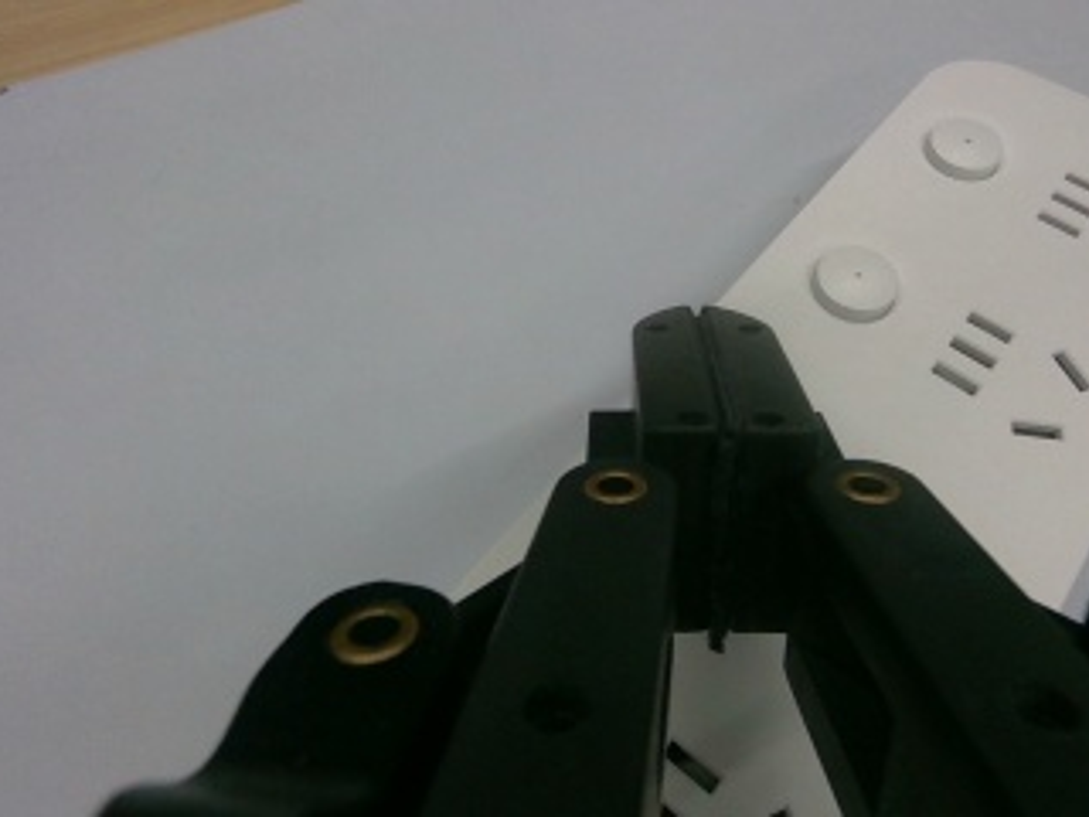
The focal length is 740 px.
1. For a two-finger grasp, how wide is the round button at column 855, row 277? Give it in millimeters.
approximately 14 mm
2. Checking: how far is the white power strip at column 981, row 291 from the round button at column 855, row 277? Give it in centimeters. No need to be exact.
approximately 2 cm
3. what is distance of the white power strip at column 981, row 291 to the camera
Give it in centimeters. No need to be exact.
approximately 13 cm
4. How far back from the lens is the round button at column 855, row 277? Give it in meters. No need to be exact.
approximately 0.12 m
